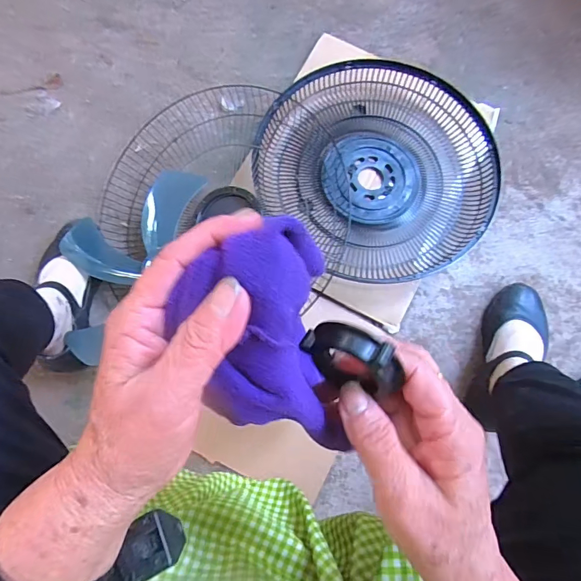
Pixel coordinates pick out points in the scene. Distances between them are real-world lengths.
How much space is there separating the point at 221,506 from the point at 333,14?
89.6 cm

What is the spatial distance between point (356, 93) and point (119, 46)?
464mm

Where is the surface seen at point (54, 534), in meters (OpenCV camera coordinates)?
(-0.104, 0.108, 0.182)

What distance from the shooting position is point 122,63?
78.3cm

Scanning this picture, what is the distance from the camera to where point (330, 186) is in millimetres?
727

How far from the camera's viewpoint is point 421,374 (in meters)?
0.201

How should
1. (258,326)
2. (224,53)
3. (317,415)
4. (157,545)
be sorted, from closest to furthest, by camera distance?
(258,326), (317,415), (157,545), (224,53)

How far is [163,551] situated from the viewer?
0.248 metres

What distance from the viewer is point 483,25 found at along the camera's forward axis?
2.720 feet

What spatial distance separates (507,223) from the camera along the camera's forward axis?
0.734 m

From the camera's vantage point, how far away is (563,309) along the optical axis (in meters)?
0.699

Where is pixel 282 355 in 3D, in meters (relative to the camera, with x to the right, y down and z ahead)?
(-0.004, 0.030, 0.186)

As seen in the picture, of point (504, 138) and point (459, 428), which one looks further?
point (504, 138)

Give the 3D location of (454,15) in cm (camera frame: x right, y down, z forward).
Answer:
(33.3, -55.8, 83.7)

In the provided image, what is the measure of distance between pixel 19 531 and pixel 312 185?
641 millimetres

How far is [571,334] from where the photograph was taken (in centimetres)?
68.8

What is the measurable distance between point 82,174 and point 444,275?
2.159ft

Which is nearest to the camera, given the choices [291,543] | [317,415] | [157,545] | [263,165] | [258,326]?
[258,326]

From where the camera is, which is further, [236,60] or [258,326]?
[236,60]

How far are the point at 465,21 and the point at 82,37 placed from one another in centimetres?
75.7

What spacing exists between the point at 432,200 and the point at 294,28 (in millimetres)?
446

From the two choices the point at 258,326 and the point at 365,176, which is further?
the point at 365,176

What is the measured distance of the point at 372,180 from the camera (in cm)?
72.9
